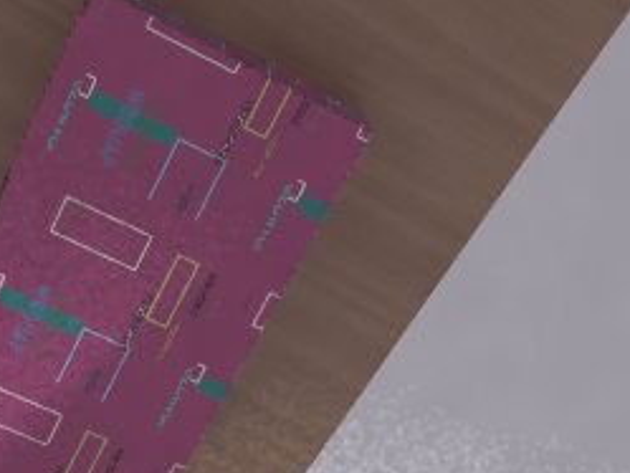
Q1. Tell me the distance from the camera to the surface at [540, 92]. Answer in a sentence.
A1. It's 34.5 cm away.

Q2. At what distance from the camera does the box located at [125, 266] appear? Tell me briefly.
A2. Looks like 32.1 cm.

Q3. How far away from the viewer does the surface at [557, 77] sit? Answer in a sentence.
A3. I'd estimate 34.4 cm.

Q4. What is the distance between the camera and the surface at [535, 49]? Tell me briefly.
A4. 34.0 cm or so.

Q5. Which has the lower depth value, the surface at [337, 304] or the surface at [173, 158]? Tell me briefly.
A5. The surface at [173, 158], by the look of it.

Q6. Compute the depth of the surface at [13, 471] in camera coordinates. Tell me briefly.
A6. Roughly 34.3 cm.

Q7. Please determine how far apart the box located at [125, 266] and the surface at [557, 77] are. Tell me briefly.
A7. Around 16.4 cm, point to point.

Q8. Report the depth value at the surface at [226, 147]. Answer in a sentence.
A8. The depth is 31.0 cm.

